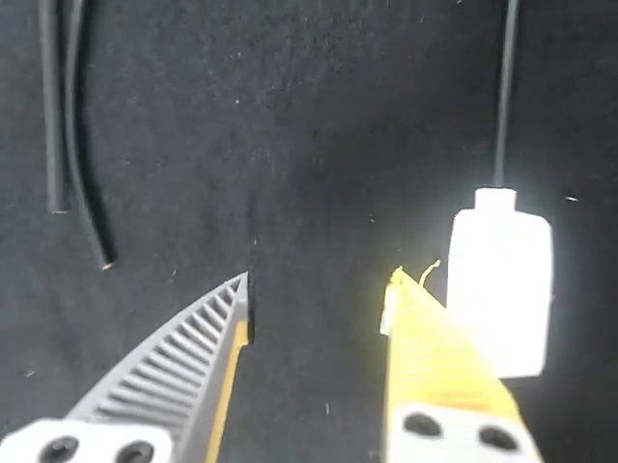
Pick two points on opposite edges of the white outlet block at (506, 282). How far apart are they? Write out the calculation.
Physical size ≈ 3.5 cm
Edge pixels: (447, 280), (551, 285)
Apparent size = √((551 - 447)² + (285 - 280)²) = 104 px
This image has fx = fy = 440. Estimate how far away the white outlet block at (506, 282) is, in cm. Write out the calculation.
Depth = focal length × physical size / apparent size = 440 × 3.5 / 104 = 14.8 cm
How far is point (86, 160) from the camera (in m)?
0.151
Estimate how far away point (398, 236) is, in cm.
15.1
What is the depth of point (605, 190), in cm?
14.4
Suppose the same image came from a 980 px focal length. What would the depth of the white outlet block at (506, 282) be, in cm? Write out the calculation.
Depth = focal length × physical size / apparent size = 980 × 3.5 / 104 = 33.0 cm
